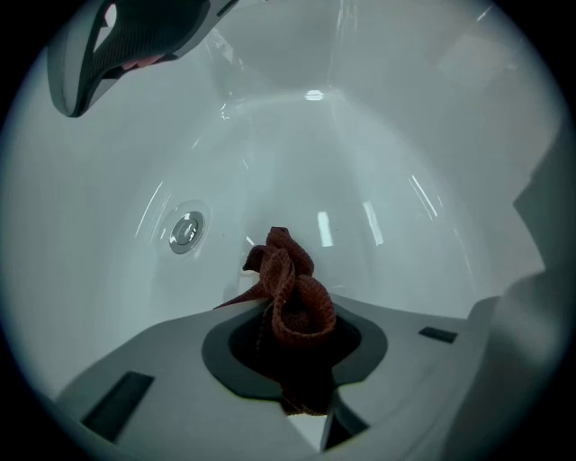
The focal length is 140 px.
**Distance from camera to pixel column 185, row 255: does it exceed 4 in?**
Yep.

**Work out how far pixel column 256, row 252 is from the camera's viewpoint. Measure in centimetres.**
13 cm.

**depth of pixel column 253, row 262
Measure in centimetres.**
13 cm.

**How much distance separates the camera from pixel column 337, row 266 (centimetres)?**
13 cm.

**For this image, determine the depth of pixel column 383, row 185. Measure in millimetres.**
163 mm.

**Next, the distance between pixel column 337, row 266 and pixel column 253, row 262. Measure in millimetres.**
84 mm.

